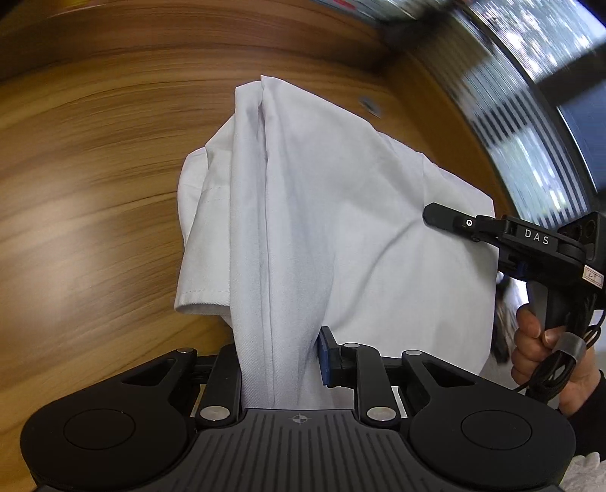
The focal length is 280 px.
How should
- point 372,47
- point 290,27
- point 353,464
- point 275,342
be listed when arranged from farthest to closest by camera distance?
point 372,47 > point 290,27 > point 275,342 > point 353,464

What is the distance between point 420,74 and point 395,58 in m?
0.086

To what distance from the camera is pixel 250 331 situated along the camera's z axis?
0.327 feet

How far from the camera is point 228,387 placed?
6.9 cm

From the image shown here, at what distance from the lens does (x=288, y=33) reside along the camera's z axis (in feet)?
1.409

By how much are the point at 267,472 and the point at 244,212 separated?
0.098m

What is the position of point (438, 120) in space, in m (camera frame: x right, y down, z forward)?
(0.350, -0.353, 0.614)

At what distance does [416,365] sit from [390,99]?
2.475 ft

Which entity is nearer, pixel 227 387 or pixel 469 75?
pixel 227 387

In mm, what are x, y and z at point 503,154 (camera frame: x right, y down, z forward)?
(496, -251, 539)

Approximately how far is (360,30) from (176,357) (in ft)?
2.290

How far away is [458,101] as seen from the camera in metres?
0.559

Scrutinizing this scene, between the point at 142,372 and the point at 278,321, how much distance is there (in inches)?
2.25

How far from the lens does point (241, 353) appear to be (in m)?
0.094

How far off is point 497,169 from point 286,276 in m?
0.704

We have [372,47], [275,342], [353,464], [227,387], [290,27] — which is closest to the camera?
[353,464]

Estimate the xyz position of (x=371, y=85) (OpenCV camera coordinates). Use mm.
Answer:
(174, -441, 620)

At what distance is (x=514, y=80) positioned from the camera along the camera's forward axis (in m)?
0.428

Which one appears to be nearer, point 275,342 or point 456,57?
point 275,342

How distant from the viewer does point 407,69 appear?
598 millimetres

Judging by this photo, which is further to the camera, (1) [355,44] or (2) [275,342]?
(1) [355,44]

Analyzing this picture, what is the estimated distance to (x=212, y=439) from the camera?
0.156ft

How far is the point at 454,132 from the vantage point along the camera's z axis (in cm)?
59.7
